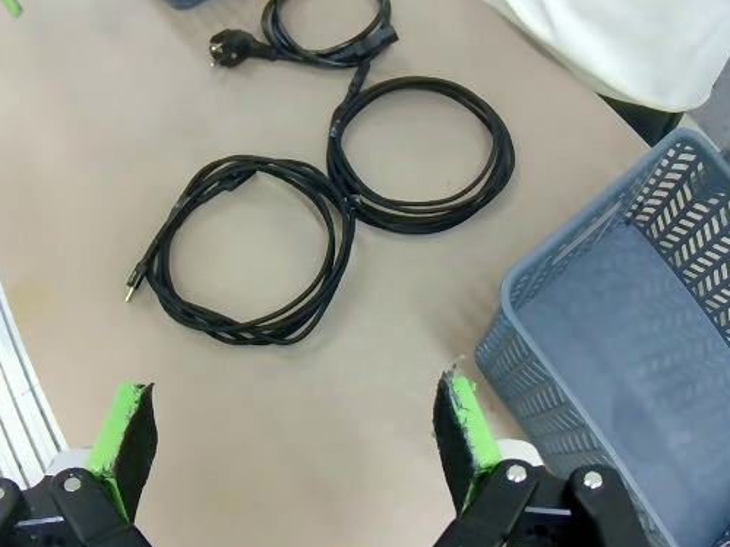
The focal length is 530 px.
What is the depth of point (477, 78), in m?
0.49
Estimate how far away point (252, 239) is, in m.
0.45
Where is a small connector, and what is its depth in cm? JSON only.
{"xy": [230, 46], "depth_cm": 50.6}
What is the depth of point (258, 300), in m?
0.42
